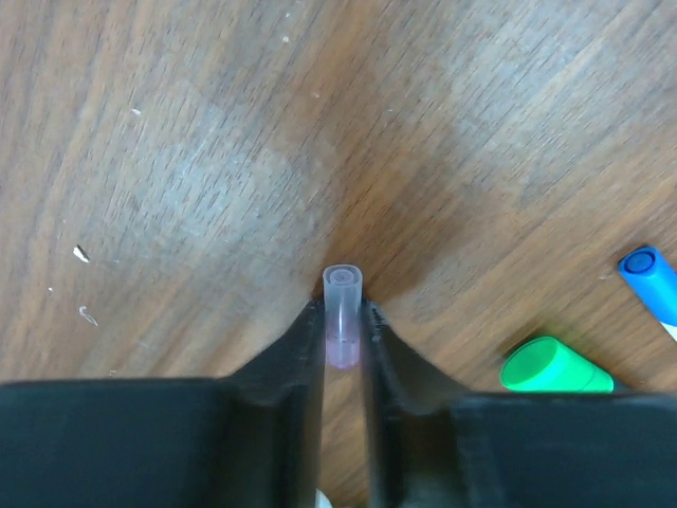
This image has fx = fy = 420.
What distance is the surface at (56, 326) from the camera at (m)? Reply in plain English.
I'd say 0.160 m.
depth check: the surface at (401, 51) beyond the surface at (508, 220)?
no
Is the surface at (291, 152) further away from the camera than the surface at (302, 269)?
no
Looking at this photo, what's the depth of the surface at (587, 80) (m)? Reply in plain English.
Maybe 0.106 m.
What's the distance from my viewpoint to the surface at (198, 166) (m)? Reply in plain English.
The surface at (198, 166) sits about 0.122 m away.
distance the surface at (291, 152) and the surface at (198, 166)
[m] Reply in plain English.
About 0.028 m.
